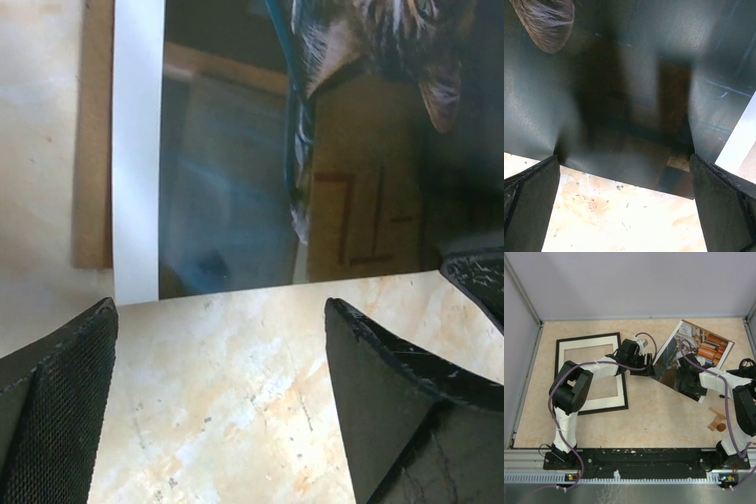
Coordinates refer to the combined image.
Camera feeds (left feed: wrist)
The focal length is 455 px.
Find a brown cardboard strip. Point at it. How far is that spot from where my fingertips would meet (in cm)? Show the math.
Where the fingertips would meet: at (221, 311), depth ~ 14.9 cm
Brown cardboard strip: at (92, 137), depth ~ 14.0 cm
Ahead = object depth - fingertip depth = 14.0 - 14.9 = -0.9 cm
Right of the fingertips ~ -4.0 cm
Down from the fingertips ~ -5.5 cm
Straight-line distance = sqrt(ahead**2 + right**2 + down**2) = sqrt((-0.9)**2 + (-4.0)**2 + (-5.5)**2) = 6.9 cm
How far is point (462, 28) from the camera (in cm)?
21.6
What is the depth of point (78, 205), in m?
0.142
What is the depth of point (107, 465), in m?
0.166
